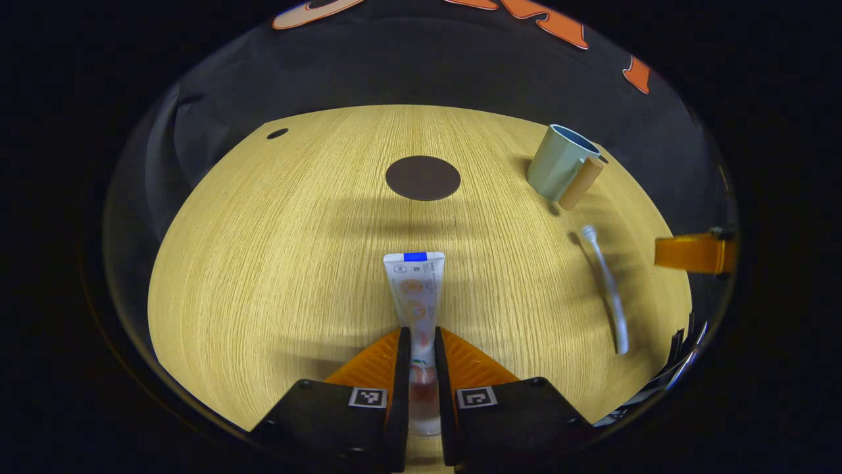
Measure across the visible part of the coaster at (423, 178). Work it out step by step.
Physical size ≈ 9.7 cm
Edge pixels: (385, 178), (460, 178)
Size in pixels = 460 - 385 = 75 px
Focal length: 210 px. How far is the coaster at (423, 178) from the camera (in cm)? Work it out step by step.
Distance from the camera = focal length × physical size / size in pixels = 210 × 9.7 / 75 = 27.2 cm
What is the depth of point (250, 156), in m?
0.29
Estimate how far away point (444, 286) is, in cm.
17.9
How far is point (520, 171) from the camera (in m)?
0.29
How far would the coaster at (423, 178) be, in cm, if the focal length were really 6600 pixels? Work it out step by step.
Distance from the camera = focal length × physical size / size in pixels = 6600 × 9.7 / 75 = 853.6 cm
